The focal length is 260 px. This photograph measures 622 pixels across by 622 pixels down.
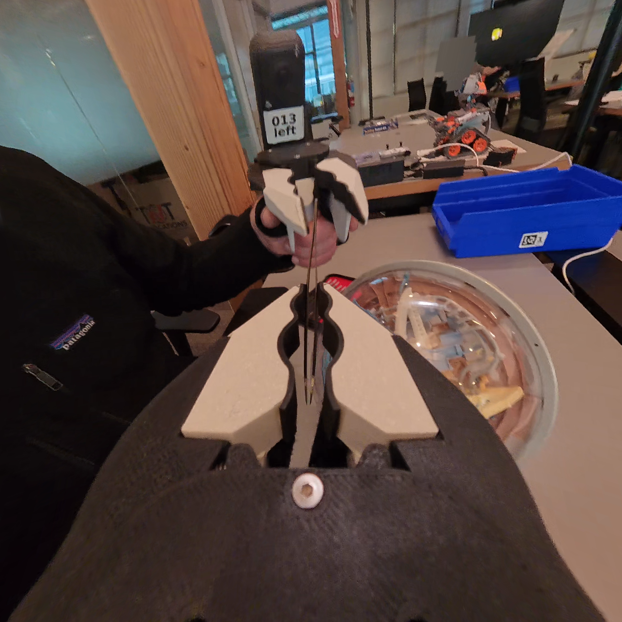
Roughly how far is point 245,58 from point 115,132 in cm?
298.0

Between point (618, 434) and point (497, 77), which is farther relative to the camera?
point (497, 77)

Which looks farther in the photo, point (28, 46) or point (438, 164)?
point (28, 46)

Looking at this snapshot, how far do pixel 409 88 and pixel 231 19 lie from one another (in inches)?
128.46

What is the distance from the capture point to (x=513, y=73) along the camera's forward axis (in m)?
4.37

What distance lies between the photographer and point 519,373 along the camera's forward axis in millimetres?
185

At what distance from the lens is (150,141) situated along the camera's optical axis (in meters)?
2.12

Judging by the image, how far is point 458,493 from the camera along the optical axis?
52 mm

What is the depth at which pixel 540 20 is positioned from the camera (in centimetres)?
436.8

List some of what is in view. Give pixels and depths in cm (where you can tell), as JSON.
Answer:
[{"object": "grey table", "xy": [572, 437], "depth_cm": 27.6}, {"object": "clear maze sphere", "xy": [454, 336]}]

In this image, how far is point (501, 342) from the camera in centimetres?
18.7

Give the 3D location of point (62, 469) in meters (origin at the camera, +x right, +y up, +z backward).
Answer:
(-0.241, -0.153, -0.252)

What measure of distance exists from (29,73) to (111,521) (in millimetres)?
2991

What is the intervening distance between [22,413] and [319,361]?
0.28 m

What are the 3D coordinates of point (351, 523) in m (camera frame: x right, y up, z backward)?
(0.007, -0.037, -0.045)

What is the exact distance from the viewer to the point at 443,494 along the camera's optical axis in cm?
4.9

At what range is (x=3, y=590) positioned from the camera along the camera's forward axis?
0.735 ft

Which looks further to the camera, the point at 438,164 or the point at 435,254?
the point at 438,164
